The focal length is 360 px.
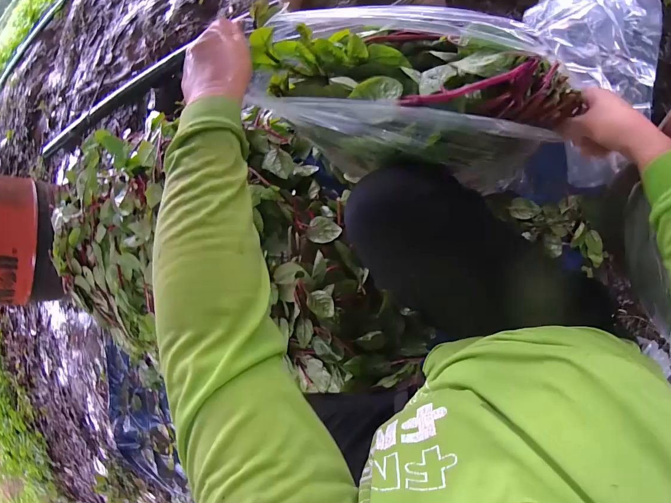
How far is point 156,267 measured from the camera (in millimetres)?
260

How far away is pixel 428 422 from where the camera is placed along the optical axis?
0.248 meters

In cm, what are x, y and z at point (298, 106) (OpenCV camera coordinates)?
(-4.5, -16.3, 38.6)

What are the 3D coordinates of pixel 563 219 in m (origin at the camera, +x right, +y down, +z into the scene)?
(0.508, -0.078, 0.701)

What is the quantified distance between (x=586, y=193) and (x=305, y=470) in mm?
789

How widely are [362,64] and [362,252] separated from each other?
9.77 inches

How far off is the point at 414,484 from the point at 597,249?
0.706 meters

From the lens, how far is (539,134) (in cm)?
36.4

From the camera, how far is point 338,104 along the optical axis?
0.375 m

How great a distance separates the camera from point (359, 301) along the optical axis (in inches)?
28.21

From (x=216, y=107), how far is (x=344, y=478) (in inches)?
12.88

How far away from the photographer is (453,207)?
0.624 metres

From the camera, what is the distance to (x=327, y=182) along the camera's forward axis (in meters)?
0.893

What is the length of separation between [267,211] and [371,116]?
48.6cm

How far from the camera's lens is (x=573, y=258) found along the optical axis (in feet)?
2.251

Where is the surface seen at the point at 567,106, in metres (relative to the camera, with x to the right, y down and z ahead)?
(0.248, -0.166, 0.319)

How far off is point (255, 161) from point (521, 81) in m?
0.654

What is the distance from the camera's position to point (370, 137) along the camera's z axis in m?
0.400
